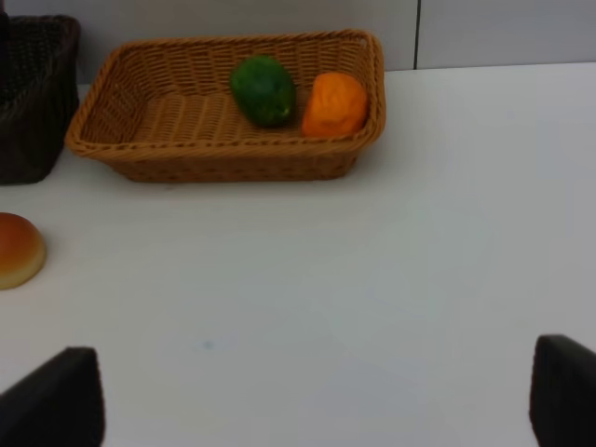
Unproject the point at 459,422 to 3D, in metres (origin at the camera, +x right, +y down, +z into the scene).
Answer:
(0.111, 0.138, 0.399)

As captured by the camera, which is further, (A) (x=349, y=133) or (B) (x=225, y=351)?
(A) (x=349, y=133)

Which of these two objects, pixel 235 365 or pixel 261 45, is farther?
pixel 261 45

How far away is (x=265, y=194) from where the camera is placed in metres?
0.569

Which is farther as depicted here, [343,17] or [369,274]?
[343,17]

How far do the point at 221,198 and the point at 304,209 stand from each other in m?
0.086

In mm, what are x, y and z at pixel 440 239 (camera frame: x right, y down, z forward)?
(127, 14, 512)

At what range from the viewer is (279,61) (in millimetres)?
663

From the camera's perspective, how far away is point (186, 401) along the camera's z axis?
423 millimetres

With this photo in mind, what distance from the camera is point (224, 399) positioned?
0.423 metres

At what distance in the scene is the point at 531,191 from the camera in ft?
1.792

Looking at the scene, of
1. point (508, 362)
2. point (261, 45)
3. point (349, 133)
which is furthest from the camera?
point (261, 45)

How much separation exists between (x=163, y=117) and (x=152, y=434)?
379 mm

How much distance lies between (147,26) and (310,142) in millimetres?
281

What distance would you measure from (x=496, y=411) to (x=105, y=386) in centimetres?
28.9

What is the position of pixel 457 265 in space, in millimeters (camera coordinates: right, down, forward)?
(136, 36, 492)

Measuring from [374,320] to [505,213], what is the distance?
0.562ft

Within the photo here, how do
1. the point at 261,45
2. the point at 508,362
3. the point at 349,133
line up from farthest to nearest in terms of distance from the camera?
the point at 261,45
the point at 349,133
the point at 508,362

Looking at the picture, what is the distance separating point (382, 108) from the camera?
54.7 centimetres

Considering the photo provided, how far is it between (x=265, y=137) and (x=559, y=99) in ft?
1.082

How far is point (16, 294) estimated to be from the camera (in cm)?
50.5

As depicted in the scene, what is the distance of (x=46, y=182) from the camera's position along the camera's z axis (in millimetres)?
606

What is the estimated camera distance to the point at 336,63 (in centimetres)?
66.5
